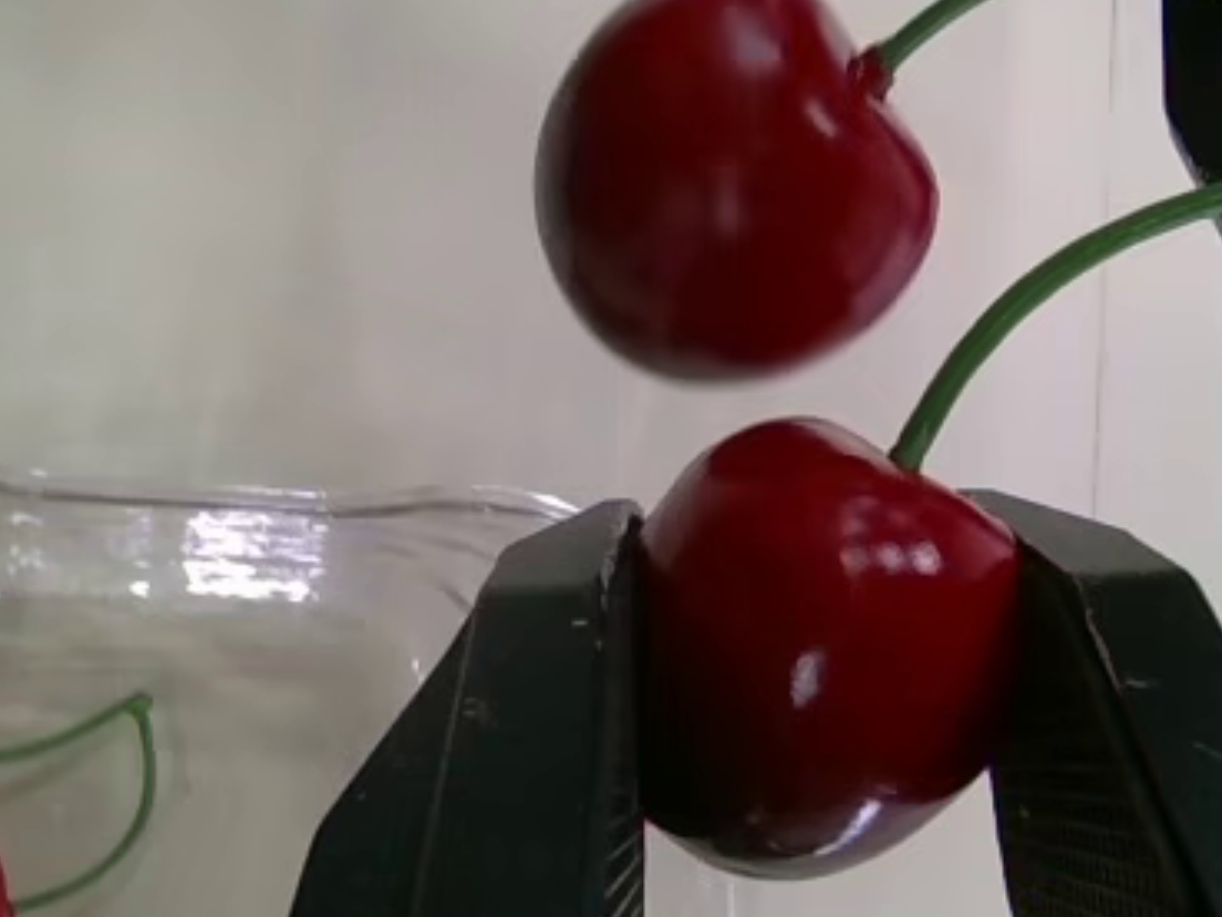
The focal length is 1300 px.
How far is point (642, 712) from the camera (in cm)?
8.4
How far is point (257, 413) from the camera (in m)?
0.231
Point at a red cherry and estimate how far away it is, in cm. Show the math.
Pixel: (732, 181)
Endpoints: (634, 2), (811, 356)
Apparent size = √((811 − 634)² + (356 − 2)²) = 396 px
Physical size ≈ 3.0 cm
Distance = focal length × physical size / apparent size = 1300 × 3.0 / 396 = 9.8 cm
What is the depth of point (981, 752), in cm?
8.2
